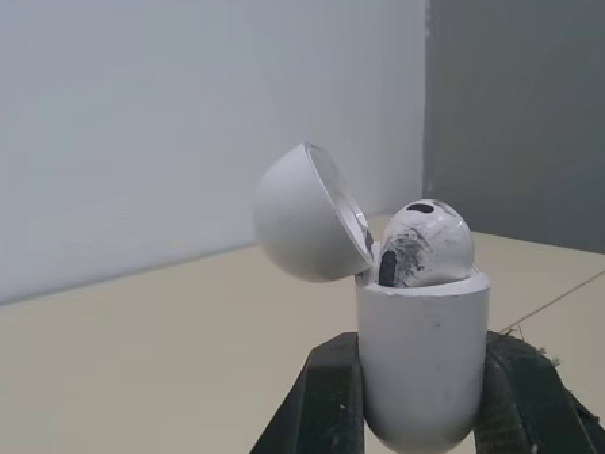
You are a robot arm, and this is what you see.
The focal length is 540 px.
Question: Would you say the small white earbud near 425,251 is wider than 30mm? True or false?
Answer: false

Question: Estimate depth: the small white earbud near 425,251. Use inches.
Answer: 3.0in or so.

